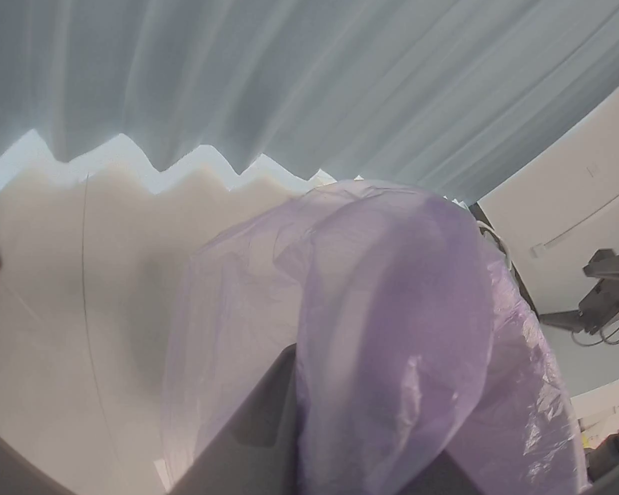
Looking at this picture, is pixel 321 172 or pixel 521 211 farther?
pixel 521 211

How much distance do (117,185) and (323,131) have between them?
0.51m

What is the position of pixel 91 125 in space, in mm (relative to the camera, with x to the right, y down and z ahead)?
(-429, -221, 380)

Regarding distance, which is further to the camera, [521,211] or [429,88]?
[521,211]

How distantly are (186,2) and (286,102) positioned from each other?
0.27 metres

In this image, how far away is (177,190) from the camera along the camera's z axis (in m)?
0.56

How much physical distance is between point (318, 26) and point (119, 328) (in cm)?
63.3

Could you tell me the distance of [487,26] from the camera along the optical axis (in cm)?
41.0

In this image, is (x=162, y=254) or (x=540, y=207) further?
(x=540, y=207)

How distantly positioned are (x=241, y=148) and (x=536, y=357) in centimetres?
66.3

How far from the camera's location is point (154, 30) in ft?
0.99

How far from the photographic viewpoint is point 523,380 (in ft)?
0.43

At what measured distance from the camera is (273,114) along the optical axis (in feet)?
1.69

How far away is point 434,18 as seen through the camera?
383mm

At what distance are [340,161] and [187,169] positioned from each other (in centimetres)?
45.8

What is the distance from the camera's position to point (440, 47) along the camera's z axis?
0.46m

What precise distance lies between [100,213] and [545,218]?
2.43 metres

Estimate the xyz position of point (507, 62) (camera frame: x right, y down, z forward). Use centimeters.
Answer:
(59.6, -53.8, 52.7)

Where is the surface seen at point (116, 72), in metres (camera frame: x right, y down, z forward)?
(-0.346, -0.295, 0.328)

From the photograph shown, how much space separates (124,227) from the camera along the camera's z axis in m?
0.46

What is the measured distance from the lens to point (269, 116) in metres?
0.52

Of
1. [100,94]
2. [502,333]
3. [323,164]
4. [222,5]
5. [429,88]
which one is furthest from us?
[323,164]

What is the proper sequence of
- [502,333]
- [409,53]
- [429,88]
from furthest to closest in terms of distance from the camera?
1. [429,88]
2. [409,53]
3. [502,333]
